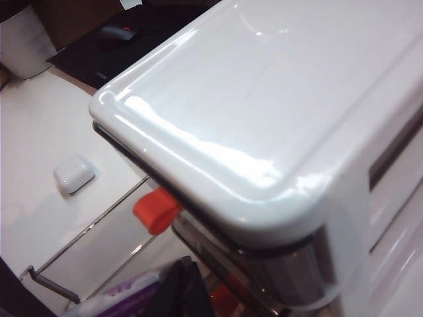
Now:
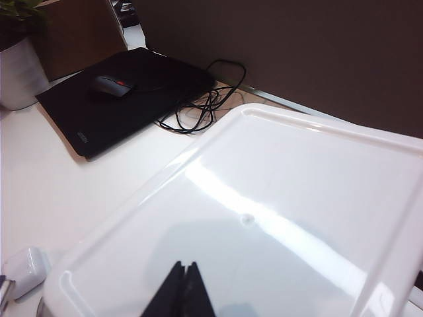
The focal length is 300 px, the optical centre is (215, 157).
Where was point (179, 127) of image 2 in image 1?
hidden
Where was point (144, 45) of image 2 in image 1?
[141, 3]
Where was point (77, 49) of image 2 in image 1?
[77, 15]
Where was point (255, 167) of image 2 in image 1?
out of view
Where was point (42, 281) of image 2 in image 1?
[92, 175]
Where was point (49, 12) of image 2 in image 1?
out of view
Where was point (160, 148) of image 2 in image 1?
hidden
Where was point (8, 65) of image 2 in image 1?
[18, 33]
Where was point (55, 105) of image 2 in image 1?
[67, 62]
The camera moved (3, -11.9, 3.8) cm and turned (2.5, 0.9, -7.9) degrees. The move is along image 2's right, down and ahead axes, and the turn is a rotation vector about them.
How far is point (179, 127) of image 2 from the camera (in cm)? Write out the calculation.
In image 1: hidden, so can't triangulate
Depth ≈ 51.5 cm
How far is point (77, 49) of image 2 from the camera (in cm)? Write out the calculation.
In image 1: (77, 15)
Lens distortion: small
With the camera's turn undone = (77, 15) rotated by (-2.5, -0.9, 7.9) degrees = (94, 12)
Parallax in y = 12 - 49 = -37 px
Pixels from centre = 12 - 157 = -145 px
Depth = (focal length × move down - pixels from centre × move ahead) / parallax = (300 × (-11.9) - (-145) × 3.8) / (-37) = (-3570 - (-551)) / (-37) = -3019 / (-37) = 81.6 cm
